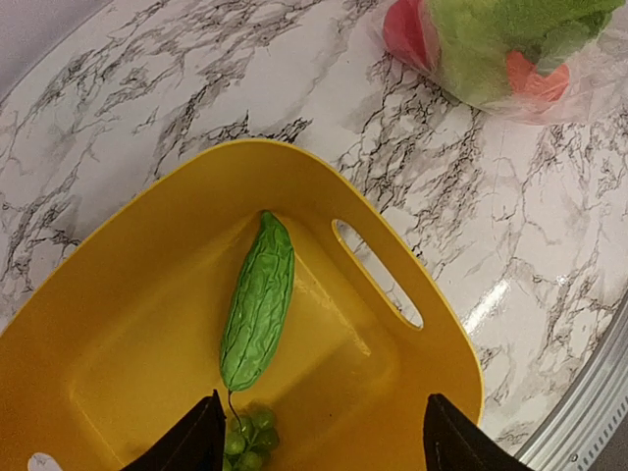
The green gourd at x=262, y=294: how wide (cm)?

My estimate is 3.8 centimeters.

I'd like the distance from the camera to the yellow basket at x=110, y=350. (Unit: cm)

Around 23.5 centimeters.

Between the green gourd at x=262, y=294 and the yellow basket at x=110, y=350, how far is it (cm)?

Around 15.5 centimeters.

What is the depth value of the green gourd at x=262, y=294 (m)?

Approximately 0.214 meters.

